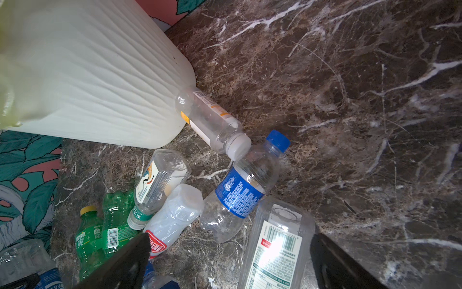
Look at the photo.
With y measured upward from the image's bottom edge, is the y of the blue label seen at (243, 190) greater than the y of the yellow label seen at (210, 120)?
no
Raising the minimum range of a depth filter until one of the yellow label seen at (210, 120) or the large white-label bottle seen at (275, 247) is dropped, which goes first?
the large white-label bottle
